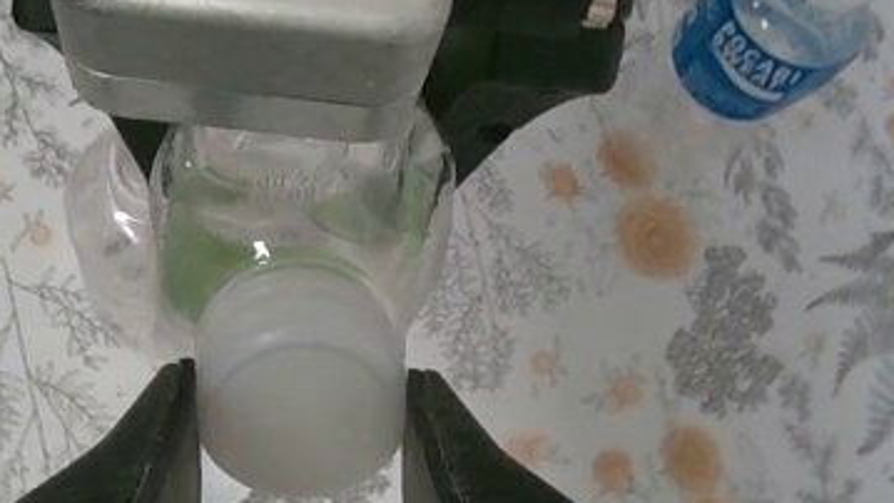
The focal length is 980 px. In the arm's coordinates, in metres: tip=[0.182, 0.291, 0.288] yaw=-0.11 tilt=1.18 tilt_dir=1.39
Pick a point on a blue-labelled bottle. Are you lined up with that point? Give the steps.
Blue-labelled bottle: pixel (778, 21)
Going straight down, the gripper lands at: (309, 390)
Offset right in the picture ≈ 0.205 m
Offset up in the picture ≈ 0.178 m
Picture right, in the arm's axes = (cos(yaw), sin(yaw)) = (cos(-0.11), sin(-0.11)) = (0.994, -0.110)
Picture up, in the arm's axes = (-sin(yaw), cos(yaw)) = (0.110, 0.994)
Move = offset right × picture right + offset up × picture up = 0.205 × (0.994, -0.110) + 0.178 × (0.110, 0.994) = (0.223, 0.154) m
New position = tip + move = (0.182, 0.291) + (0.223, 0.154) = (0.405, 0.445) m
Length of the move = √(0.223² + 0.154²) = 0.271 m
Lined up (within 0.02 m)? 0.271 ≥ 0.02, so no
